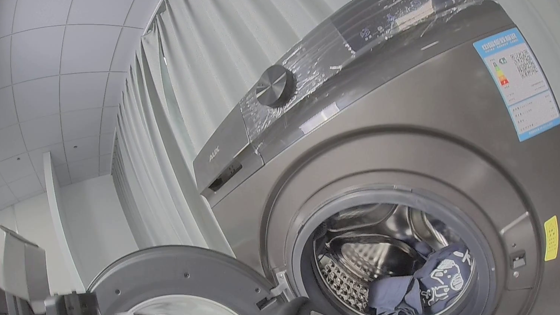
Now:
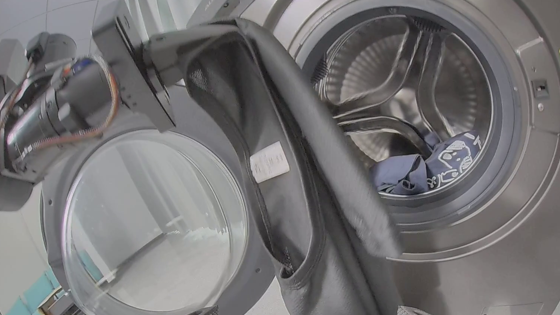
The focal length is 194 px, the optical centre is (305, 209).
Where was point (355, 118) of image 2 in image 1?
[353, 233]
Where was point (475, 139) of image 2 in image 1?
[464, 256]
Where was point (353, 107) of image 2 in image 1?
[352, 223]
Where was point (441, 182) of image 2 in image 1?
[435, 296]
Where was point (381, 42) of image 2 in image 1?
hidden
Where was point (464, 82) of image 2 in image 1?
hidden
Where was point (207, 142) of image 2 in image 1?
[228, 304]
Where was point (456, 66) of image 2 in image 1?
hidden
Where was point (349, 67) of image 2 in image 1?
hidden
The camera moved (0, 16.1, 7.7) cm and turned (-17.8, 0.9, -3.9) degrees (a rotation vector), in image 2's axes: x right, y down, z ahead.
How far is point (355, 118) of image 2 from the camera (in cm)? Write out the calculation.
Match in image 1: (353, 233)
Lens distortion: too large to triangulate
Estimated depth: about 51.9 cm
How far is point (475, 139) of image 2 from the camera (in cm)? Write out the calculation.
Match in image 1: (464, 256)
Lens distortion: too large to triangulate
Estimated depth: about 31.0 cm
